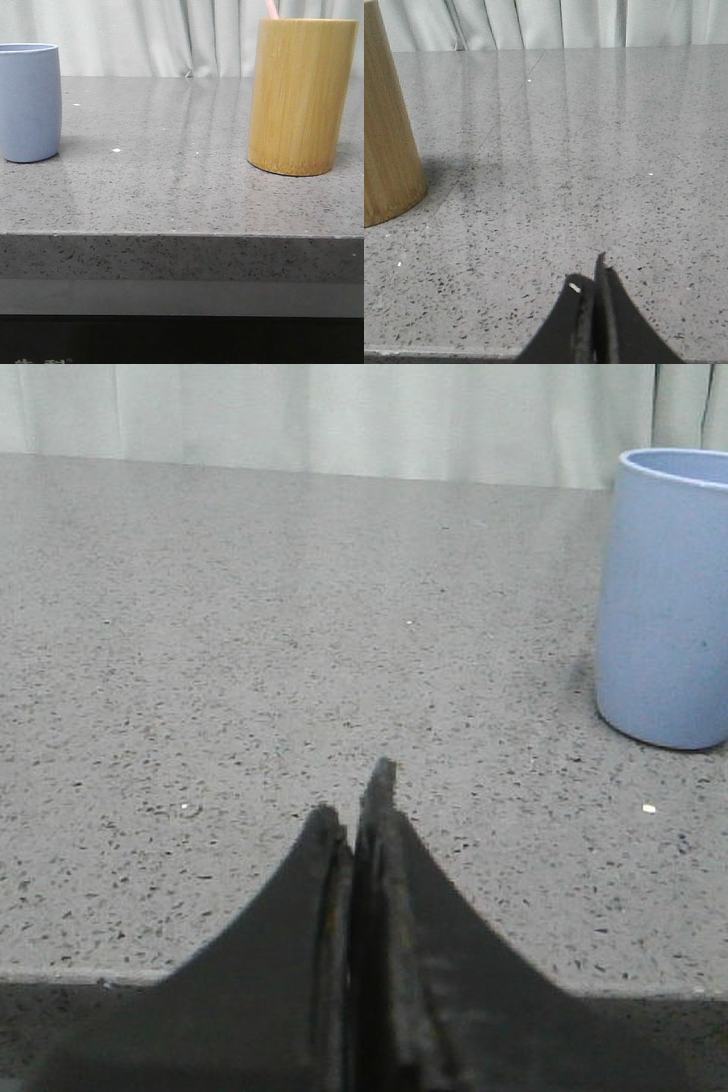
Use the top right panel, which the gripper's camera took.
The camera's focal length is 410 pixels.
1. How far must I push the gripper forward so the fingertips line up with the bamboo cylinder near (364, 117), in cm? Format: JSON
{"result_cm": 14.0}
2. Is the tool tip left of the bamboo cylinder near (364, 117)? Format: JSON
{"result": false}
